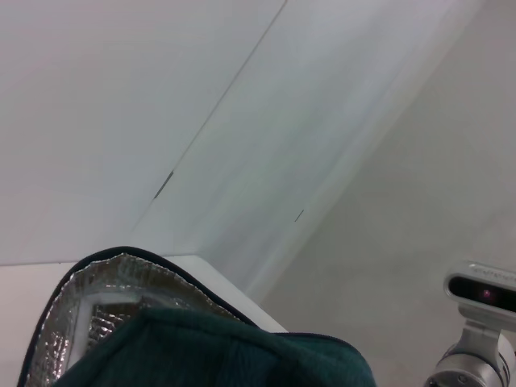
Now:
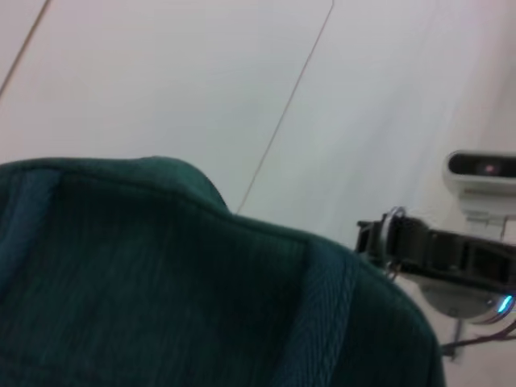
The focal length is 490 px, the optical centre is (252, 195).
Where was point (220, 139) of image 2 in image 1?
[196, 51]
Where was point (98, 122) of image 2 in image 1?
[46, 32]
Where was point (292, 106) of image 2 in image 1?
[285, 12]
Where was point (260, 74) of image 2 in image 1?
out of view
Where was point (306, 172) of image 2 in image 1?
[282, 85]
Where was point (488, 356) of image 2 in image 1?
[398, 258]
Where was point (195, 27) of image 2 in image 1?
out of view
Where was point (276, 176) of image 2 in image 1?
[250, 91]
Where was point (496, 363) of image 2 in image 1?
[403, 265]
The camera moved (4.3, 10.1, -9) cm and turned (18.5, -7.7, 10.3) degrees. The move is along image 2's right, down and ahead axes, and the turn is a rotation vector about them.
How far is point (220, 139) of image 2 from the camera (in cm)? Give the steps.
In image 1: (196, 51)
Lens distortion: small
With the camera's turn undone = (196, 51) rotated by (-18.5, 7.7, -10.3) degrees = (253, 219)
Disparity in y = 219 − 139 = 80 px
Pixels from centre = 219 − 195 = 24 px
Depth = (focal length × move down − pixels from centre × move ahead) ÷ disparity = (490 × 10.1 − 24 × (-9)) ÷ 80 = (4949 − (-216)) ÷ 80 = 5165 ÷ 80 = 64.6 cm
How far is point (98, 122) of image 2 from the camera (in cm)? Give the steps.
In image 1: (46, 32)
Lens distortion: small
With the camera's turn undone = (46, 32) rotated by (-18.5, 7.7, -10.3) degrees = (117, 229)
Disparity in y = 229 − 122 = 107 px
Pixels from centre = 229 − 195 = 34 px
Depth = (focal length × move down − pixels from centre × move ahead) ÷ disparity = (490 × 10.1 − 34 × (-9)) ÷ 107 = (4949 − (-306)) ÷ 107 = 5255 ÷ 107 = 49.1 cm
